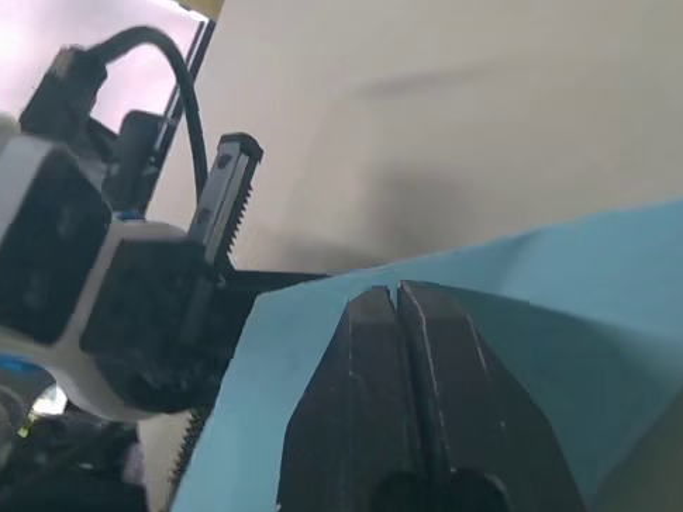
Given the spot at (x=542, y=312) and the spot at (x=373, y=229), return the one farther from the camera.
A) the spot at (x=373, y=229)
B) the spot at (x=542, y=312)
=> A) the spot at (x=373, y=229)
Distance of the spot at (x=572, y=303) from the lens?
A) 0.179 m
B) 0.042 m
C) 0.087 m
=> C) 0.087 m
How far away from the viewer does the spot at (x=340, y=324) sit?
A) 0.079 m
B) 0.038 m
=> A) 0.079 m
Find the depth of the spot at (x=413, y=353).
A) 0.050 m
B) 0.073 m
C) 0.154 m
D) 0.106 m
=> B) 0.073 m
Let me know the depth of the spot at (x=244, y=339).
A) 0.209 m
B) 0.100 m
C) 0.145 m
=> C) 0.145 m
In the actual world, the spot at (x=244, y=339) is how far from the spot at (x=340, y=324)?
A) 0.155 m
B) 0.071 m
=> B) 0.071 m
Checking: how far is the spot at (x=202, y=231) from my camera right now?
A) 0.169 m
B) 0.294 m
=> A) 0.169 m
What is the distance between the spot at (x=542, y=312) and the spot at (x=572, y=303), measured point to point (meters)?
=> 0.005 m
